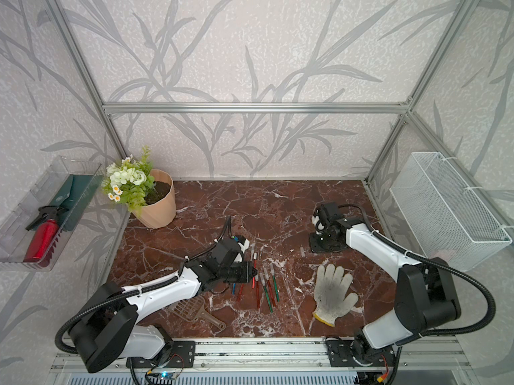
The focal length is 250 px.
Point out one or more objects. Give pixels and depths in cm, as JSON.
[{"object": "terracotta flower pot", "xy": [159, 211], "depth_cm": 91.8}, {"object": "green garden trowel", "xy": [72, 197], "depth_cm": 72.9}, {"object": "artificial white flower plant", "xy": [129, 181], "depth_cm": 80.4}, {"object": "red spray bottle", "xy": [45, 226], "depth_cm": 61.9}]
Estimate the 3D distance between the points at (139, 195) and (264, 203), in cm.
54.6
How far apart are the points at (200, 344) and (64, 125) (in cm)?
82.7
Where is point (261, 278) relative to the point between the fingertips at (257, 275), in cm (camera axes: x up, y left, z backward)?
-3.5, -1.9, -7.9
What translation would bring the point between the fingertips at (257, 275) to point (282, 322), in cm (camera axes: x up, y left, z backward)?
-15.4, -8.0, 1.2
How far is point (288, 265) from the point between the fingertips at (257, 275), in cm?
17.5
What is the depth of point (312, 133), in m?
1.075
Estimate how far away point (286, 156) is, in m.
1.174
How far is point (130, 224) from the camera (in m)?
1.062
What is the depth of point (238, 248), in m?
0.678
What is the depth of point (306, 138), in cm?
110.2
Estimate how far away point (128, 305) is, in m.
0.446
